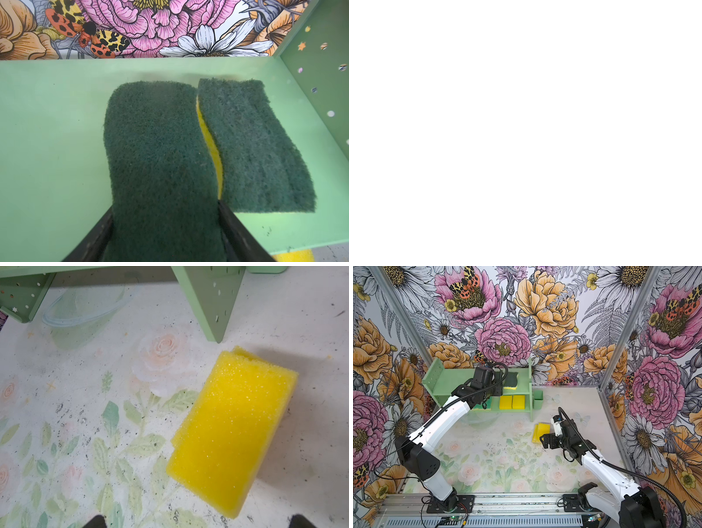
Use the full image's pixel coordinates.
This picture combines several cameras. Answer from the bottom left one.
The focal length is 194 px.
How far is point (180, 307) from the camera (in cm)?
30.3
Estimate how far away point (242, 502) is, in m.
0.143
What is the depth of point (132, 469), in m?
0.256
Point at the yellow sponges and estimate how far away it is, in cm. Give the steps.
Pixel: (228, 435)
Opposite edges: (197, 495), (259, 357)
Apparent size = √((259 − 197)² + (495 − 357)²) = 151 px
Real size ≈ 11.7 cm
Depth = focal length × real size ÷ apparent size = 194 × 11.7 ÷ 151 = 15.0 cm
